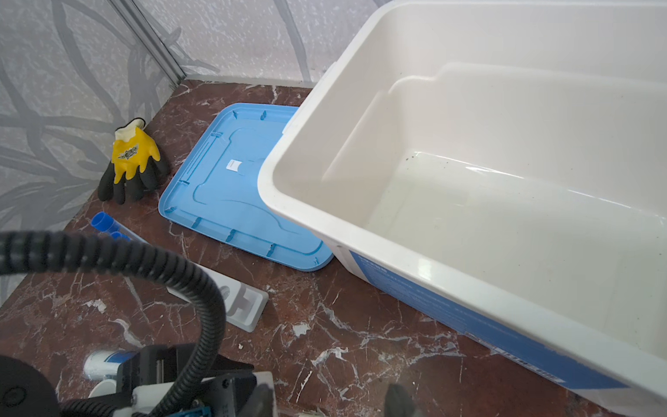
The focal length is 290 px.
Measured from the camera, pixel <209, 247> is 0.433 m away.
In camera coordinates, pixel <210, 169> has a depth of 0.512 m.
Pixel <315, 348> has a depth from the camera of 0.318 m.
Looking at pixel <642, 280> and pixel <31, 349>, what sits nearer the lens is pixel <642, 280>.
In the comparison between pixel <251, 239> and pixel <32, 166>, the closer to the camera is pixel <251, 239>.
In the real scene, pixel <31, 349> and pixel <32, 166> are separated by 0.338 m, point to point.
